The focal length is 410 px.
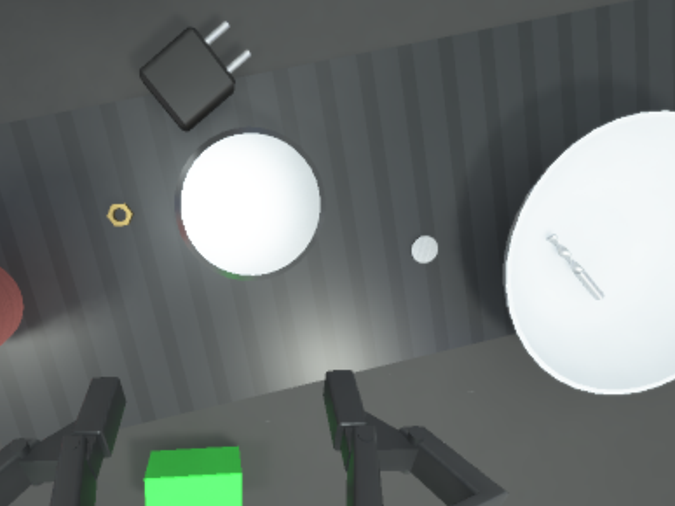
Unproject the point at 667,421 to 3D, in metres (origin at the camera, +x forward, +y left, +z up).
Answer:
(0.376, -0.246, -0.134)

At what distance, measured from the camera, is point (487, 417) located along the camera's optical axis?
32.9cm

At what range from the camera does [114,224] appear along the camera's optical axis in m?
0.228

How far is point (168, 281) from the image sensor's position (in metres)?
0.247

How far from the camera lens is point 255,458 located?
0.913ft

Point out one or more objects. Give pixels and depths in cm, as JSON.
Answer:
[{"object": "block", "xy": [194, 487], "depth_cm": 23.6}, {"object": "can", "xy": [250, 203], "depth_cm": 22.4}, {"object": "coin", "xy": [424, 248], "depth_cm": 29.5}, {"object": "nut", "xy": [112, 215], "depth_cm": 22.7}, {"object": "bowl", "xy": [642, 246], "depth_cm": 34.1}, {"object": "plug", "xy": [190, 77], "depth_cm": 22.2}]

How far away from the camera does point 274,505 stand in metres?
0.287

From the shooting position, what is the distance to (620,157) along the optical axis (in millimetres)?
312

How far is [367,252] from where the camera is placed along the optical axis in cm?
28.5

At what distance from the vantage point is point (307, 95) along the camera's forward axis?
263 mm
